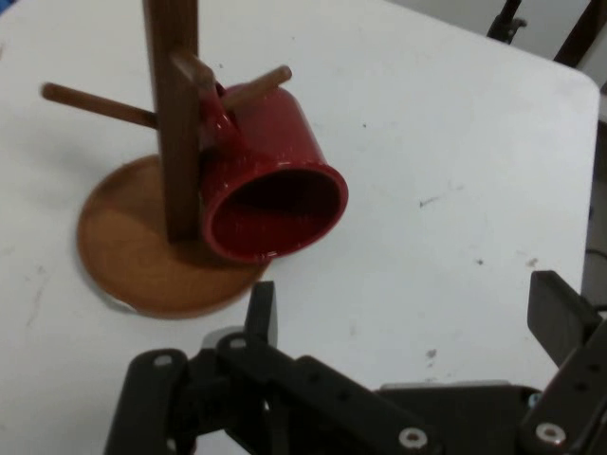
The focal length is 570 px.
Depth of pixel [384, 441] from the viewer in cm? Answer: Roughly 9.6 centimetres
Is pixel [128, 74] nearer than 26 centimetres to the camera or not? Answer: No
Say the depth of pixel [114, 221]. Use cm. Answer: Roughly 43.9 centimetres
